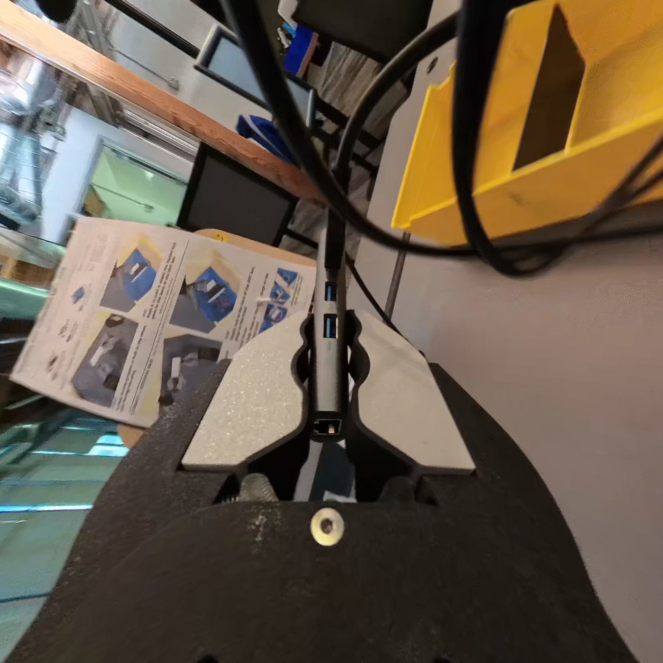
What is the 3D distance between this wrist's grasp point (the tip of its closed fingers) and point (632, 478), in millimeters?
254

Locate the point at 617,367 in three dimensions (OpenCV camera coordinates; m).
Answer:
(0.231, 0.029, 0.224)

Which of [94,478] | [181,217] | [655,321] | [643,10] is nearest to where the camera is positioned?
[655,321]

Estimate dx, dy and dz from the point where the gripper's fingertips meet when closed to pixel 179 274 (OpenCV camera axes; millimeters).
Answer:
(-222, -75, 264)

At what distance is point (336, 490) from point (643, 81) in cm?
62.3

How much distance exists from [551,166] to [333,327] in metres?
0.236

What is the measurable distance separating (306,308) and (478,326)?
23.3 centimetres

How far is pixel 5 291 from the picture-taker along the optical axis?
10.108 ft

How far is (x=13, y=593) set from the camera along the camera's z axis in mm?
2701

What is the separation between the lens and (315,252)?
3.030m

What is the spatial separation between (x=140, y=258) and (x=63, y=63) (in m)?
2.964

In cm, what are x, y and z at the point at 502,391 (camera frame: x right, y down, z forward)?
(18.1, 6.3, 29.4)

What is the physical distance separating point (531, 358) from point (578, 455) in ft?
0.295

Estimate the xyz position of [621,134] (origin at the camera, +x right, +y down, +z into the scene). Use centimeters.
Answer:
(18.4, -12.5, 17.7)

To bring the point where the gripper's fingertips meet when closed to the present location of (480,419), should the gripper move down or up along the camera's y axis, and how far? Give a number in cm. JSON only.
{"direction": "down", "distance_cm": 3.2}

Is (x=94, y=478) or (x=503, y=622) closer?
(x=503, y=622)

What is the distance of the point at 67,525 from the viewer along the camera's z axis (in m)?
3.694

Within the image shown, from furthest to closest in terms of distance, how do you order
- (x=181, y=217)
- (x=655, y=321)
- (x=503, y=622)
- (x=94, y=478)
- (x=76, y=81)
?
(x=94, y=478)
(x=76, y=81)
(x=181, y=217)
(x=655, y=321)
(x=503, y=622)

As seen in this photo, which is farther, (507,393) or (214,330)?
(214,330)

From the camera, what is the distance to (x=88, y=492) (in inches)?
173.02

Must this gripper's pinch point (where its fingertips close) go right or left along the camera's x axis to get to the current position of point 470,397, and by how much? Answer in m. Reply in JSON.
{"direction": "right", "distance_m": 0.041}

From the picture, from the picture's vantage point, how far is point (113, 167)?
357.3 cm

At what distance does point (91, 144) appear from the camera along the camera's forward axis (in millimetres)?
3096

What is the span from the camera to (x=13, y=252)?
259.5 centimetres

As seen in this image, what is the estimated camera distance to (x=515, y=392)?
28.3 centimetres

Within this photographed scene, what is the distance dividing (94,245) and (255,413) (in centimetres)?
52.7

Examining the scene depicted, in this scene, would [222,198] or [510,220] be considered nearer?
[510,220]
